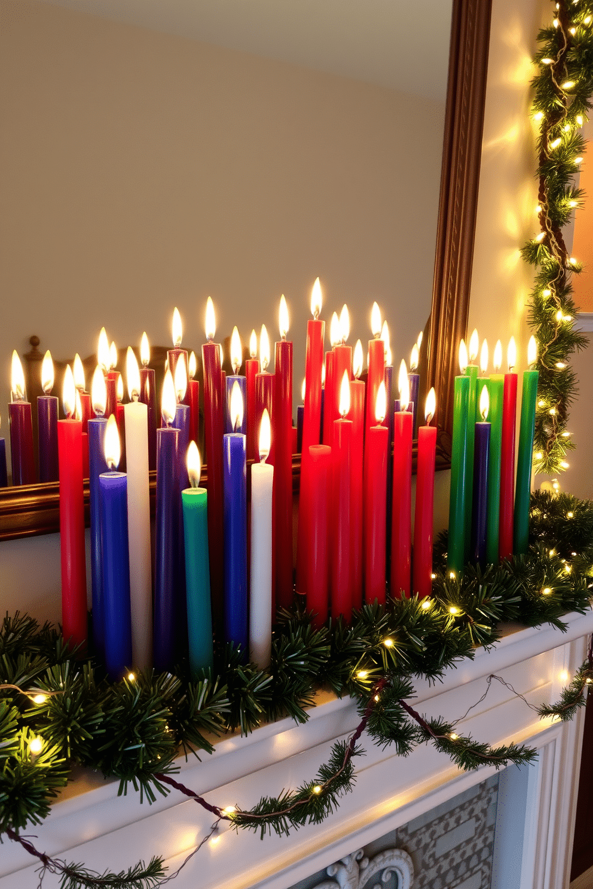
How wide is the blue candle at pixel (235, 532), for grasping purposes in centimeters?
1.8 cm
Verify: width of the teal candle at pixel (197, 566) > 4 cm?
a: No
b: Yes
a
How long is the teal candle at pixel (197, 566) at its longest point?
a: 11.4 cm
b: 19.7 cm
b
